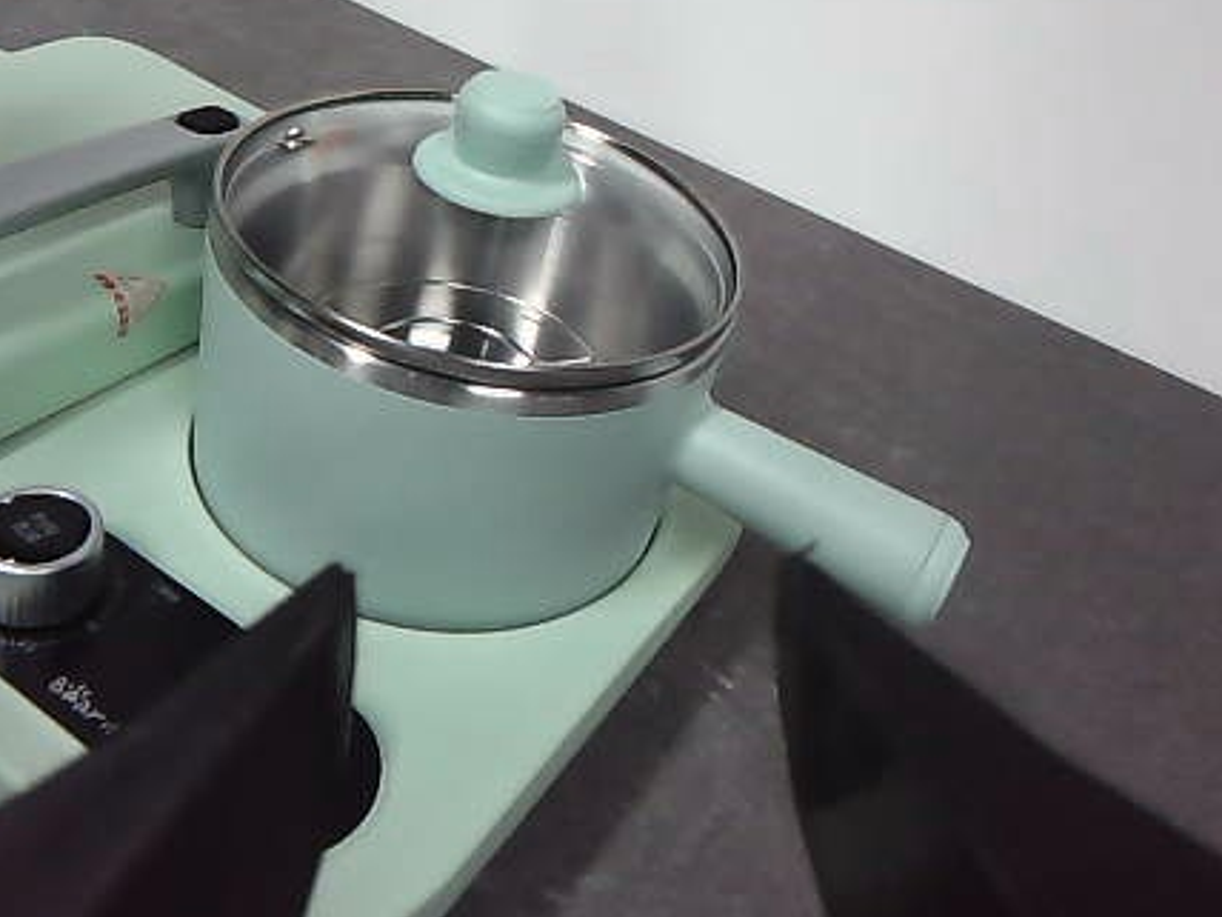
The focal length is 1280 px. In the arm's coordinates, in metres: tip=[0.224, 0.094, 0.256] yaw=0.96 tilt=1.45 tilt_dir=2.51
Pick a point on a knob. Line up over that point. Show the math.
Knob: pixel (35, 569)
Where the gripper would land: below the picture
Offset right in the picture ≈ -0.105 m
Offset up in the picture ≈ 0.159 m
Picture right, in the arm's axes = (cos(yaw), sin(yaw)) = (cos(0.96), sin(0.96)) = (0.574, 0.819)
Picture up, in the arm's axes = (-sin(yaw), cos(yaw)) = (-0.819, 0.574)
Move = offset right × picture right + offset up × picture up = -0.105 × (0.574, 0.819) + 0.159 × (-0.819, 0.574) = (-0.190, 0.005) m
Goal = tip + move = (0.224, 0.094) + (-0.190, 0.005) = (0.034, 0.099) m
Distance to move = √((-0.190)² + 0.005²) = 0.190 m
Lined up to begin with (within 0.02 m)? 0.190 ≥ 0.02, so no
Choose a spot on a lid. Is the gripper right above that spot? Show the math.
Lid: pixel (486, 201)
Where the gripper would land: below the picture
Offset right in the picture ≈ -0.010 m
Offset up in the picture ≈ 0.226 m
Picture right, in the arm's axes = (cos(yaw), sin(yaw)) = (cos(0.96), sin(0.96)) = (0.574, 0.819)
Picture up, in the arm's axes = (-sin(yaw), cos(yaw)) = (-0.819, 0.574)
Move = offset right × picture right + offset up × picture up = -0.010 × (0.574, 0.819) + 0.226 × (-0.819, 0.574) = (-0.191, 0.122) m
Goal = tip + move = (0.224, 0.094) + (-0.191, 0.122) = (0.033, 0.216) m
Distance to move = √((-0.191)² + 0.122²) = 0.227 m
Lined up (within 0.02 m)? 0.227 ≥ 0.02, so no
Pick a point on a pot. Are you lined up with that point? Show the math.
Pot: pixel (472, 301)
Where the gripper would land: below the picture
Offset right in the picture ≈ -0.007 m
Offset up in the picture ≈ 0.286 m
Picture right, in the arm's axes = (cos(yaw), sin(yaw)) = (cos(0.96), sin(0.96)) = (0.574, 0.819)
Picture up, in the arm's axes = (-sin(yaw), cos(yaw)) = (-0.819, 0.574)
Move = offset right × picture right + offset up × picture up = -0.007 × (0.574, 0.819) + 0.286 × (-0.819, 0.574) = (-0.238, 0.158) m
Goal = tip + move = (0.224, 0.094) + (-0.238, 0.158) = (-0.014, 0.252) m
Distance to move = √((-0.238)² + 0.158²) = 0.286 m
Lined up (within 0.02 m)? 0.286 ≥ 0.02, so no
